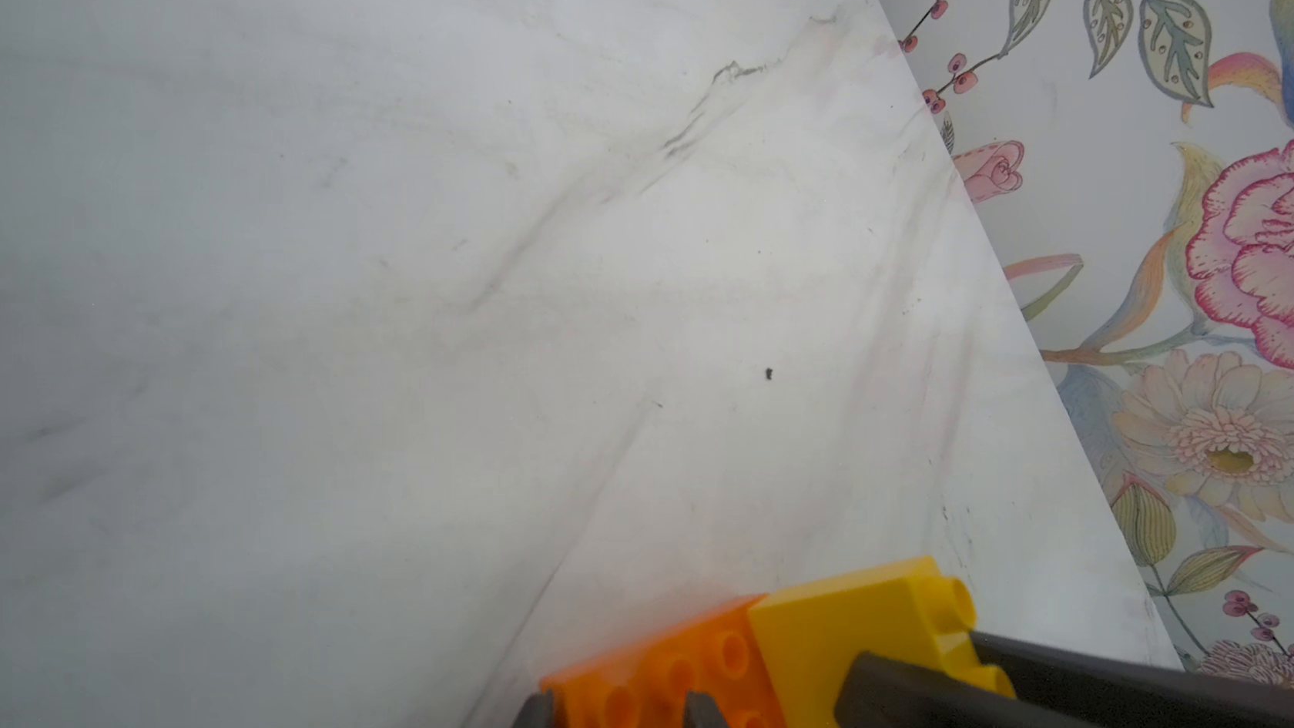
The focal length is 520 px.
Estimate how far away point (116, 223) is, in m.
0.083
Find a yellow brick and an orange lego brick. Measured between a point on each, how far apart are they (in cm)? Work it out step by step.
Yellow brick: at (893, 609), depth ≈ 9.7 cm
Orange lego brick: at (621, 696), depth ≈ 9.1 cm
Difference across the image ≈ 5.2 cm
Depth difference = 9.7 − 9.1 = 0.6 cm
Distance = √(difference across the image² + depth difference²) = √(5.2² + 0.6²) = 5.2 cm
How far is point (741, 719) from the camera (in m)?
0.104
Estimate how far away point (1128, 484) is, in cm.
43.4
